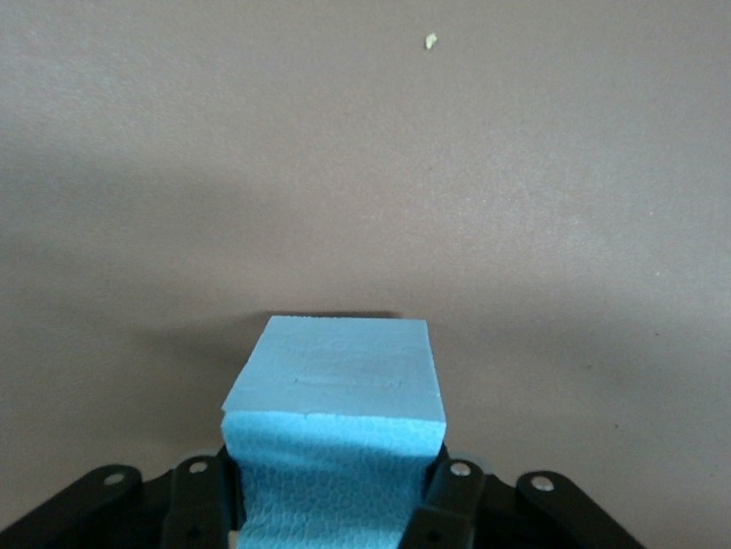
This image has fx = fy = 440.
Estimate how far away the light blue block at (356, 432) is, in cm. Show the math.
Real size ≈ 5.7 cm
Edge pixels: (223, 432), (444, 432)
Size in the image = 444 − 223 = 221 px
Distance from the camera = focal length × real size ÷ size in the image = 440 × 5.7 ÷ 221 = 11.3 cm
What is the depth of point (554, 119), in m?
0.18
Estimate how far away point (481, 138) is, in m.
0.18
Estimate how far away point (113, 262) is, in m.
0.17
